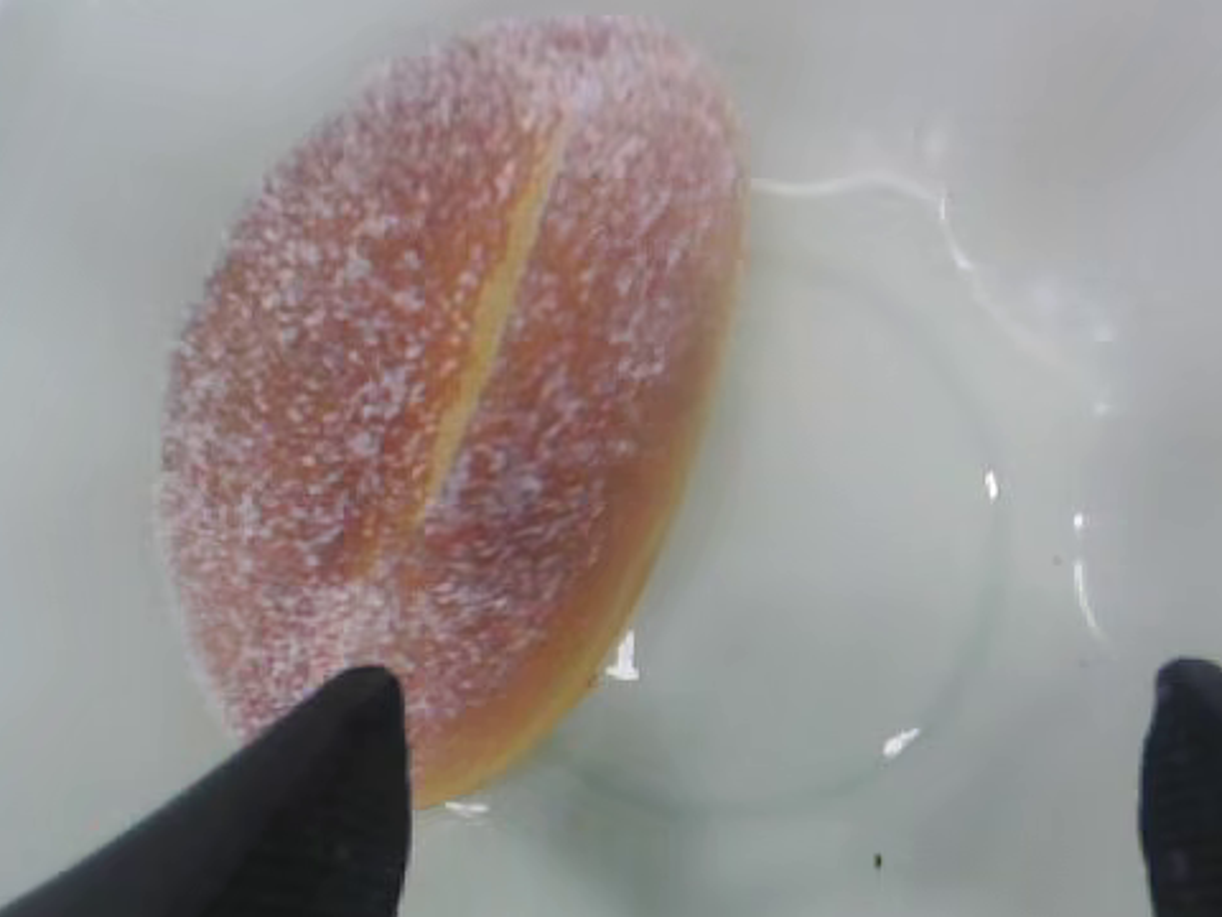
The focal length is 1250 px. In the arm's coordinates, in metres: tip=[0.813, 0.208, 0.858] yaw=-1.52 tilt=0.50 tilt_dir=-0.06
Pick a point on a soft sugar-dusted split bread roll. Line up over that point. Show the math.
Soft sugar-dusted split bread roll: pixel (459, 398)
Where the gripper would land: (736, 684)
Gap right in the picture ≈ -0.036 m
Gap up in the picture ≈ 0.038 m
Picture right, in the arm's axes = (cos(yaw), sin(yaw)) = (cos(-1.52), sin(-1.52)) = (0.051, -0.999)
Picture up, in the arm's axes = (-sin(yaw), cos(yaw)) = (0.999, 0.051)
Move = gap right · picture right + gap up · picture up = -0.036 · (0.051, -0.999) + 0.038 · (0.999, 0.051) = (0.036, 0.038) m
Goal = tip + move = (0.813, 0.208) + (0.036, 0.038) = (0.849, 0.246) m
Length of the move = √(0.036² + 0.038²) = 0.052 m
Lined up before the move (within 0.02 m)? 0.052 ≥ 0.02, so no
